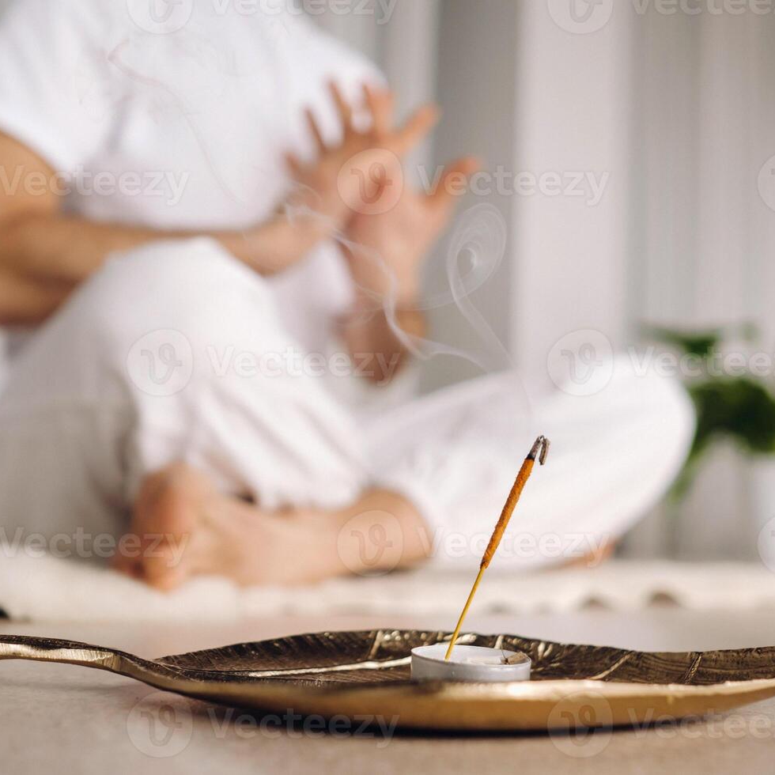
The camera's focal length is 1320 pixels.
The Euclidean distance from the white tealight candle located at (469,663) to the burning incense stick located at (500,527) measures 55 millimeters.
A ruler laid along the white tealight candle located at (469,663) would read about 40 millimeters.
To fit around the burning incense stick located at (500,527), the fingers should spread 3 millimeters.
